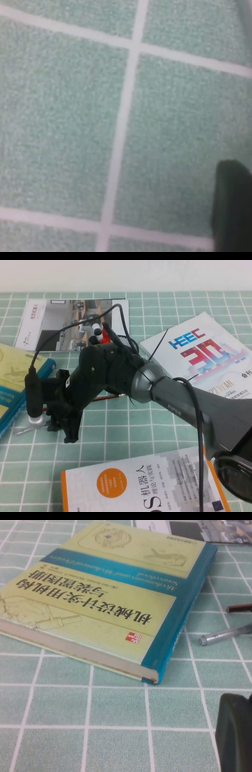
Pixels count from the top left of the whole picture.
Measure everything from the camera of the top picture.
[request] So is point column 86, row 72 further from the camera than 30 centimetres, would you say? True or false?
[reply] false
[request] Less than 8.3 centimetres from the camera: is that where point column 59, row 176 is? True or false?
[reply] false
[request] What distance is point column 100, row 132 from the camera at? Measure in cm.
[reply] 12.3 centimetres
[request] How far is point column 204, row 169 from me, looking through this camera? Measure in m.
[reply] 0.129 metres
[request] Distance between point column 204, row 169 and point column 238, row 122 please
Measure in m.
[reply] 0.017 metres
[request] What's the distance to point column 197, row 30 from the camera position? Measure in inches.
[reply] 5.2 inches
